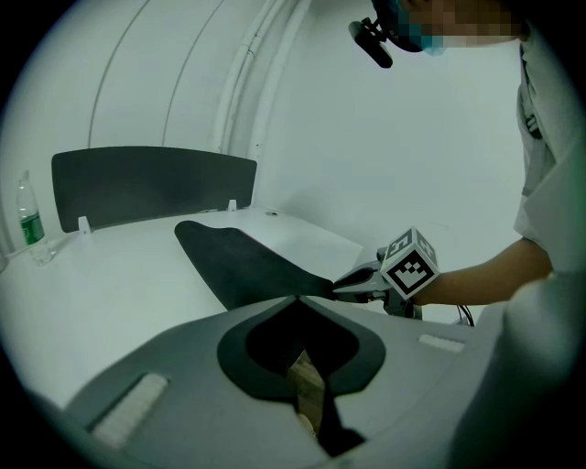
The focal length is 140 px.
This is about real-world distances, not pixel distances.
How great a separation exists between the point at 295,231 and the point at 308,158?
0.419m

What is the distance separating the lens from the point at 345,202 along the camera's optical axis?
0.643m

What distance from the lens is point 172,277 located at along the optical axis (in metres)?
0.213

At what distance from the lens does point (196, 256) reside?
9.67 inches

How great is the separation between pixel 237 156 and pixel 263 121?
226 millimetres

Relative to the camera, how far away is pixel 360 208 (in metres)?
0.611

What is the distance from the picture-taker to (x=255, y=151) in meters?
0.626

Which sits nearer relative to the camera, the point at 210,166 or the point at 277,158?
the point at 210,166

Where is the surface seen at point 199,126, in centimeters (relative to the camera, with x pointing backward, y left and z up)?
(-44.1, 41.7, 46.1)

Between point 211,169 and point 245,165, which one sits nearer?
point 211,169

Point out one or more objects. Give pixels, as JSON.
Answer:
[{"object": "mat", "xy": [239, 261]}]

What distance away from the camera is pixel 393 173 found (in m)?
0.501

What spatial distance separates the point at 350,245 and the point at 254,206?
0.569 m

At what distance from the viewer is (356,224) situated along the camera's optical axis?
0.634 metres

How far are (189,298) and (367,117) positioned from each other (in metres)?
0.890

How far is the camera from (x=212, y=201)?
54.1 centimetres

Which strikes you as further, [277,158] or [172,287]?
[277,158]

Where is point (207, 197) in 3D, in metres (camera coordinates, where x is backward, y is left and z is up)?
(-0.512, 0.366, 0.147)
